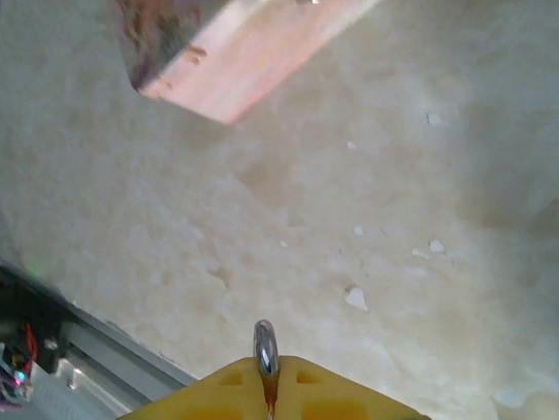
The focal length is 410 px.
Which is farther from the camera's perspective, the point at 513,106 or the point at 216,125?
the point at 216,125

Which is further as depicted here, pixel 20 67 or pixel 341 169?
pixel 20 67

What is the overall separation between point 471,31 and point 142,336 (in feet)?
1.098

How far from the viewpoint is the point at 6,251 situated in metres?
0.511

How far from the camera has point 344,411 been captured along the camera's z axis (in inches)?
2.76

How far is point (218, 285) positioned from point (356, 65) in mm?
186

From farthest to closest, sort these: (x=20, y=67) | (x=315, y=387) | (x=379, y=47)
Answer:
1. (x=20, y=67)
2. (x=379, y=47)
3. (x=315, y=387)

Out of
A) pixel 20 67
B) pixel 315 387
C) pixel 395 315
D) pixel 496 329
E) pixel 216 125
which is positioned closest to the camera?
pixel 315 387

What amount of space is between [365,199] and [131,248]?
22.9cm

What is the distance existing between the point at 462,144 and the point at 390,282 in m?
0.087

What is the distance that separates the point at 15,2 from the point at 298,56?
51.9 cm

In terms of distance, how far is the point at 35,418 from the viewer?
0.437 metres

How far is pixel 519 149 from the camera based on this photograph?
0.214m

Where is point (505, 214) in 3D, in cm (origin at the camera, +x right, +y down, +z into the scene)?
(11.7, 0.2, 21.4)

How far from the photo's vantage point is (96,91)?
432 millimetres

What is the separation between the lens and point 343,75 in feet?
0.900

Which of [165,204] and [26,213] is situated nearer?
[165,204]

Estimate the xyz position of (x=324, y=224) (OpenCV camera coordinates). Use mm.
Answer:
(29, 10, 269)

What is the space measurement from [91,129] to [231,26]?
0.870ft

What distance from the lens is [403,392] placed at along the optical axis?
0.230 meters

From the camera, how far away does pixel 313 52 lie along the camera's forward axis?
0.285 meters

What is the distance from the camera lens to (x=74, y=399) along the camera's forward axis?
0.394 meters

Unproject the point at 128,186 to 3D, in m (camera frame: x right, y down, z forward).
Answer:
(-0.146, -0.023, 0.386)
